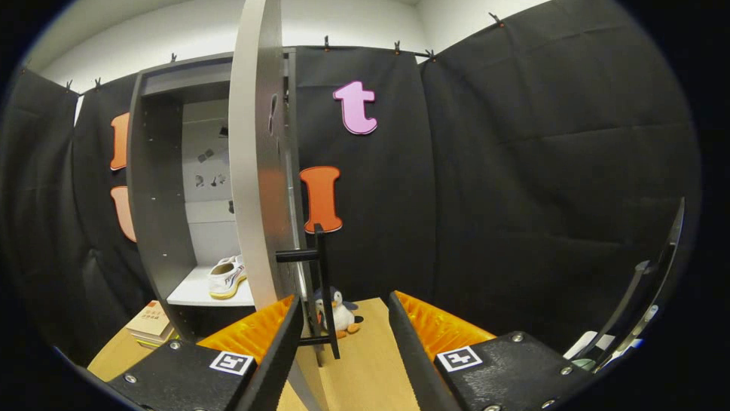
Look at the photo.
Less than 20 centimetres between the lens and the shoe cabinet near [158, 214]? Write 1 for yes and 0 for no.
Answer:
0
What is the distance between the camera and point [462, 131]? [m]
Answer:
It's 1.039 metres away.
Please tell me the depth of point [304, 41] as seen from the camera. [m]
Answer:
1.005 metres from the camera.
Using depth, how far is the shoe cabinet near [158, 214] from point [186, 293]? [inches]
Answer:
Roughly 9.3 inches in a straight line.
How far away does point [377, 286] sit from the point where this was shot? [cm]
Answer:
The camera is 116.1 centimetres from point [377, 286].
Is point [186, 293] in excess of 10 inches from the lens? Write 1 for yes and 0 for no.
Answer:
1
